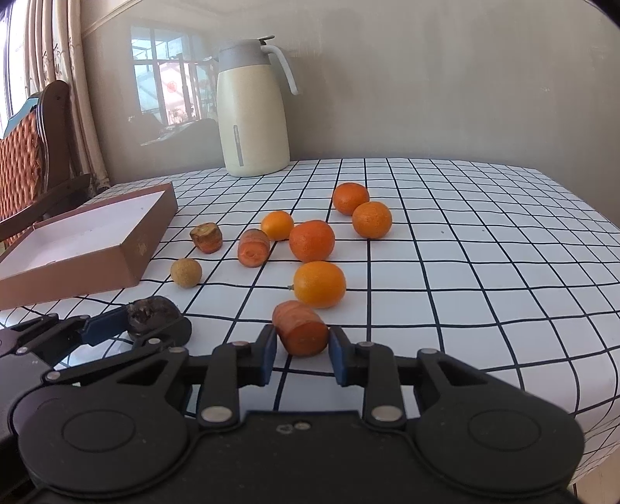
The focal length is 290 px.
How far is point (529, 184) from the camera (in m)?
0.40
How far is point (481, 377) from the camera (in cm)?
6.7
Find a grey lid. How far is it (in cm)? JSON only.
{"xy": [242, 53], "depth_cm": 41.0}
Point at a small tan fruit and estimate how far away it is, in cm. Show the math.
Pixel: (186, 271)
Edges: (186, 258), (186, 288)
Apparent size = 288 - 258 = 30 px
Real size: about 2.6 cm
Depth = focal length * real size / apparent size = 290 * 2.6 / 30 = 25.1 cm
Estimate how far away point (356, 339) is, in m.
0.18
